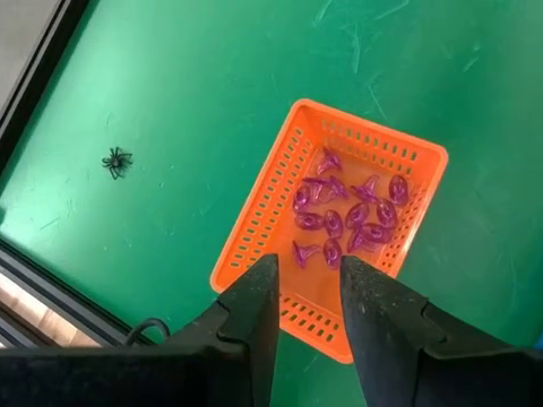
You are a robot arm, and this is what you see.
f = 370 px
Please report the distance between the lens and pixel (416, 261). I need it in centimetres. 27.8 cm.
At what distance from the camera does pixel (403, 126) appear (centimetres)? The camera is 29.9 cm from pixel (403, 126).
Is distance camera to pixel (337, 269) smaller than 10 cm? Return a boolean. False
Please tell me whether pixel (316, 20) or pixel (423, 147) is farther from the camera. Looks like pixel (316, 20).
